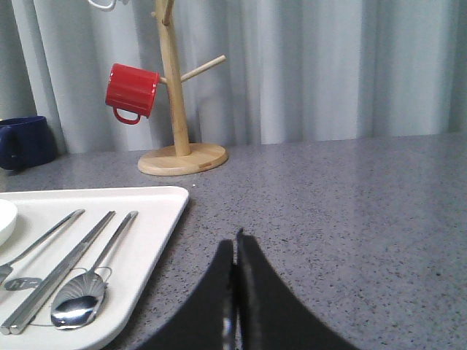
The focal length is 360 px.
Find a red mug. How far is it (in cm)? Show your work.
Position in the image: (132, 85)
Endpoints: (106, 90), (153, 100)
Apparent size = sqrt((153 - 106)**2 + (100 - 90)**2) = 48 px
Actual size ~ 6.6 cm
Distance = focal length * actual size / apparent size = 360 * 6.6 / 48 = 49.5 cm
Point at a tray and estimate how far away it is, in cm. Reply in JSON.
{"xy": [128, 265], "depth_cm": 32.0}
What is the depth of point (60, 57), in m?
0.658
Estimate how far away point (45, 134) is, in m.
0.661
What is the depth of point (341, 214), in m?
0.383
